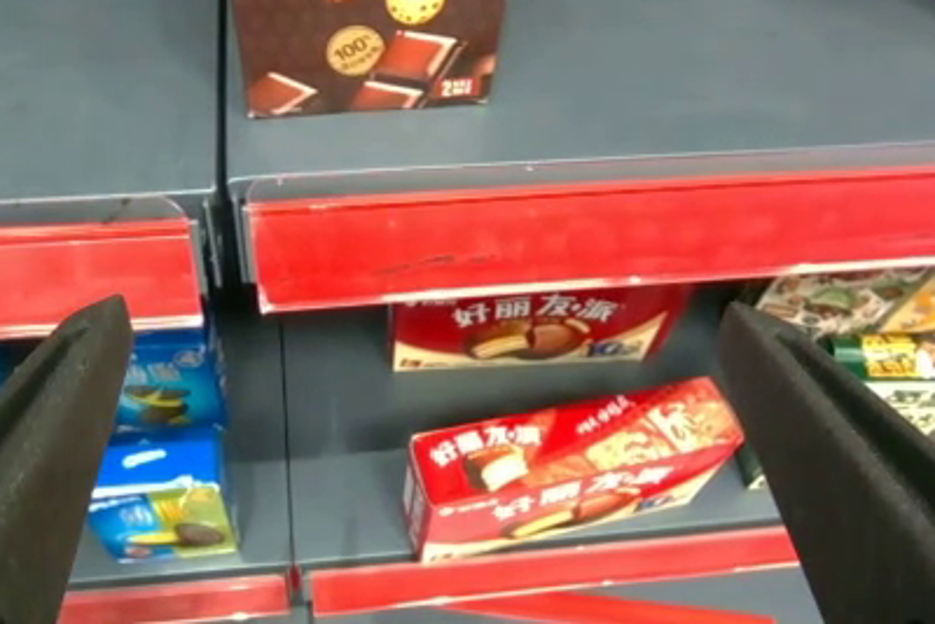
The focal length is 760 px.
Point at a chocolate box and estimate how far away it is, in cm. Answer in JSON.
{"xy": [365, 1], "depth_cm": 28.4}
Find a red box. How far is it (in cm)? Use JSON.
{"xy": [531, 475], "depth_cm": 56.2}
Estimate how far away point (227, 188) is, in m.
0.303
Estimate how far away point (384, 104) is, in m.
0.322
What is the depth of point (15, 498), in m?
0.083
